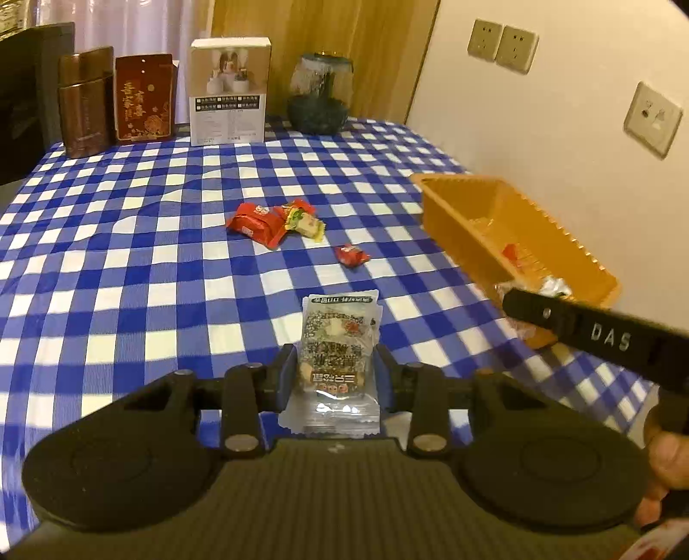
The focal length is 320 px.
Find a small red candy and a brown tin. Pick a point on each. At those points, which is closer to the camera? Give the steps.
Small red candy: at (351, 255), depth ≈ 32.2 cm
Brown tin: at (84, 104), depth ≈ 36.2 cm
Depths: 32.2 < 36.2
Closer: small red candy
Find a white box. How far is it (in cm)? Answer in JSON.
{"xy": [231, 93], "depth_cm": 45.3}
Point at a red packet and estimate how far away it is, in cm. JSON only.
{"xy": [256, 220], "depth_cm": 33.2}
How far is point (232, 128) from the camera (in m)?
0.499
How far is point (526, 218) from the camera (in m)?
0.425
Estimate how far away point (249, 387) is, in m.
0.085
